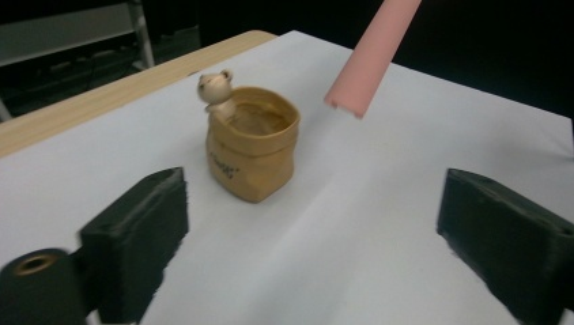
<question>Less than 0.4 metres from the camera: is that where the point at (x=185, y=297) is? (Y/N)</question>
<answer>Y</answer>
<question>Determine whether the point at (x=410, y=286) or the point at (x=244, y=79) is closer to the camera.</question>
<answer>point at (x=410, y=286)</answer>
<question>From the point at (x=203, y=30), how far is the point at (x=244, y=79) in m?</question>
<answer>1.362</answer>
